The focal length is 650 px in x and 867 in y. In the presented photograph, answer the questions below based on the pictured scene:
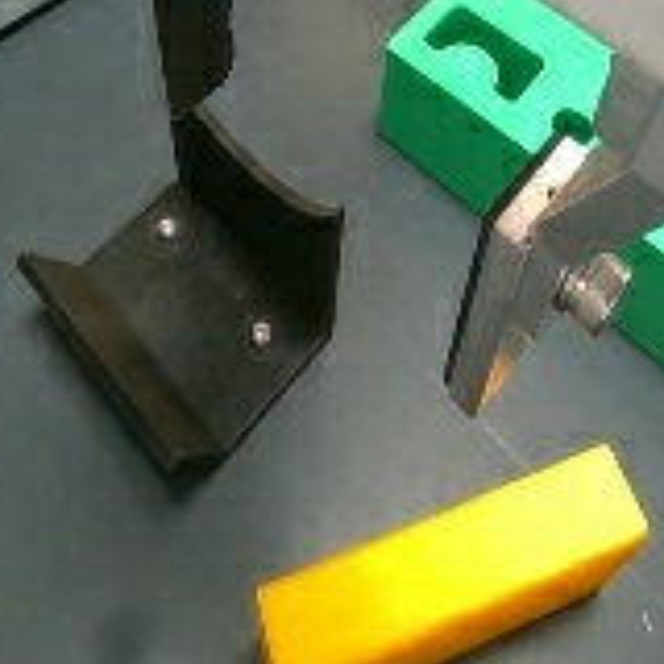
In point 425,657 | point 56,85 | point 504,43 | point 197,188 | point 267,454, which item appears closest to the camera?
point 425,657

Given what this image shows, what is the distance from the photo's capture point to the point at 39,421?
313mm

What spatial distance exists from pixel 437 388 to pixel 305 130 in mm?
157

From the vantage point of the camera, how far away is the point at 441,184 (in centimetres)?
39.9

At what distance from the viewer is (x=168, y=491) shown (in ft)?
0.991

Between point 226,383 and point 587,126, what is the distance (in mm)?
220

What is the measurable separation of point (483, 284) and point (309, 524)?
0.661 feet

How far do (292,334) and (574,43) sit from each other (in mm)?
211

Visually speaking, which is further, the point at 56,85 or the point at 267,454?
the point at 56,85

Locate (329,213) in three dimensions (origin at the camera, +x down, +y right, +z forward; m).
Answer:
(-0.039, -0.001, 0.289)

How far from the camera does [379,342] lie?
1.139 ft

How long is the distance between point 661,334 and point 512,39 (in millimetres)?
151

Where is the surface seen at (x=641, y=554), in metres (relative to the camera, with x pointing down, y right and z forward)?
(0.077, 0.142, 0.306)

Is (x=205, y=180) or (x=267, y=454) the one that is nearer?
(x=267, y=454)

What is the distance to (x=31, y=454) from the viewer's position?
1.000ft

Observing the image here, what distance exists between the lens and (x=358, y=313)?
35.4 centimetres

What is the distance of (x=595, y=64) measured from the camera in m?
0.378

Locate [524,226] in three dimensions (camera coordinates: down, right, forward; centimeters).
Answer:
(-1.3, 3.1, 10.7)

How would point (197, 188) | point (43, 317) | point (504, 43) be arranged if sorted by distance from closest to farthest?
point (43, 317)
point (197, 188)
point (504, 43)

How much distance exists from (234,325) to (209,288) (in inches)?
0.91

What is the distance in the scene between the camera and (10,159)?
387 millimetres

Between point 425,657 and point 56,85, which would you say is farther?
point 56,85

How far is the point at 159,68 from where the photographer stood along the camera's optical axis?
0.536 feet
